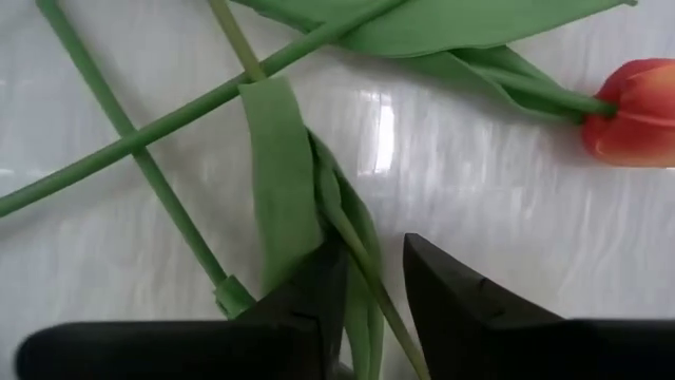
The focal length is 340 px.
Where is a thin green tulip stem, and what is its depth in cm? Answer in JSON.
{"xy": [353, 245], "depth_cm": 9.8}
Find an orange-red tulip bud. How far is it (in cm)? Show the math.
Position in the image: (633, 114)
Edge pixels: (628, 62), (628, 166)
Size in pixels = 166 − 62 = 104 px
True size ≈ 3.2 cm
Depth = focal length × true size / size in pixels = 340 × 3.2 / 104 = 10.5 cm
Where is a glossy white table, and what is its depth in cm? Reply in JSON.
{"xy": [128, 265], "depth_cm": 11.2}
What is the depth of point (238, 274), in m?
0.111
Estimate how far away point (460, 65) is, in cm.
9.8
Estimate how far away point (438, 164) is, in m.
0.118
